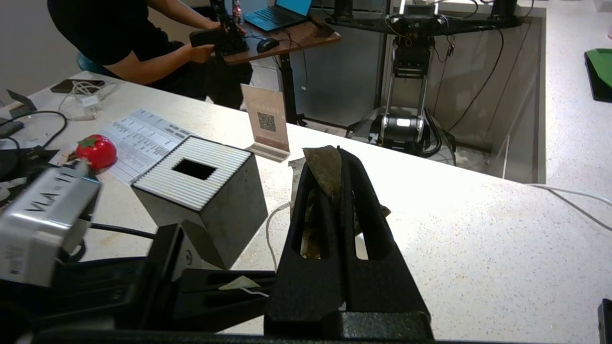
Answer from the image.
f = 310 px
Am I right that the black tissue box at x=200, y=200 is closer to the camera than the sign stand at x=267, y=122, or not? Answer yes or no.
yes

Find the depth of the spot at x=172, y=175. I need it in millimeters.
463 millimeters

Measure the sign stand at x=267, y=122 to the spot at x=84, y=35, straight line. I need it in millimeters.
896 millimeters

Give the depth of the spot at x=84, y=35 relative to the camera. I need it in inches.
42.6 inches

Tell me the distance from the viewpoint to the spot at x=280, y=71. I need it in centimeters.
167.9 centimeters

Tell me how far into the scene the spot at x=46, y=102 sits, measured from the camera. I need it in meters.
1.040 meters

